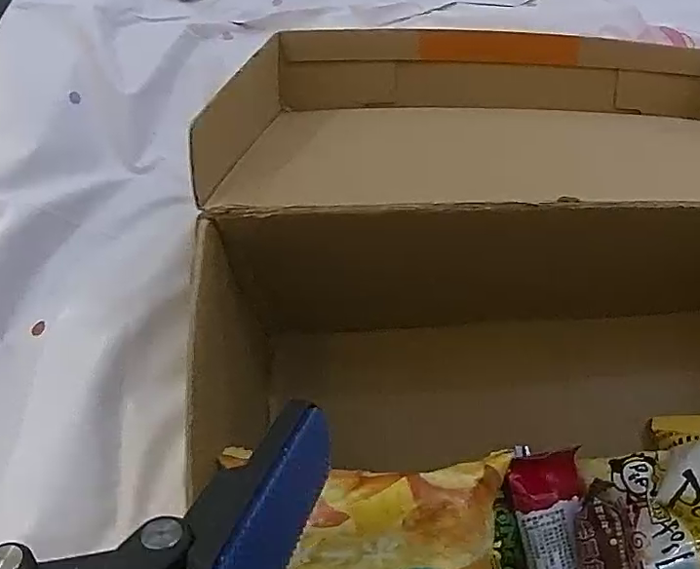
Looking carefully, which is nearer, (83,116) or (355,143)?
(355,143)

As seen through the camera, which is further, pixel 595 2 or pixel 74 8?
pixel 595 2

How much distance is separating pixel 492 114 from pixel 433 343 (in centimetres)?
13.5

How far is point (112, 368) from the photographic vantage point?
0.314 m

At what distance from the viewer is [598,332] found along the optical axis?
27.8 centimetres

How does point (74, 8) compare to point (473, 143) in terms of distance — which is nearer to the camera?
point (473, 143)

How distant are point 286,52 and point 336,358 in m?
0.183

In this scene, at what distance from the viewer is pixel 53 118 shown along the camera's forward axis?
1.241 feet

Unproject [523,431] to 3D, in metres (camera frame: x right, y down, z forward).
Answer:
(0.076, 0.067, 0.259)

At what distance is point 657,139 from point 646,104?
8.4cm

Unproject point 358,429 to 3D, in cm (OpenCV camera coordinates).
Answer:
(0.2, 6.4, 26.6)

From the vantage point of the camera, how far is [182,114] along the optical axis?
0.440 metres

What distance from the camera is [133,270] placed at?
35.5cm

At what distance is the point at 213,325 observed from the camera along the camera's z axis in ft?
0.643

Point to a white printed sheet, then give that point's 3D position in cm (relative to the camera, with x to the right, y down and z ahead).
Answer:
(27,174), at (-22.0, -6.6, 35.5)

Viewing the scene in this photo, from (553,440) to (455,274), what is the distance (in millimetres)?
93

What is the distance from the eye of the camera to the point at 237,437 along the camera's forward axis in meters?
0.212

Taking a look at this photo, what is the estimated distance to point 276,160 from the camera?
0.249 m
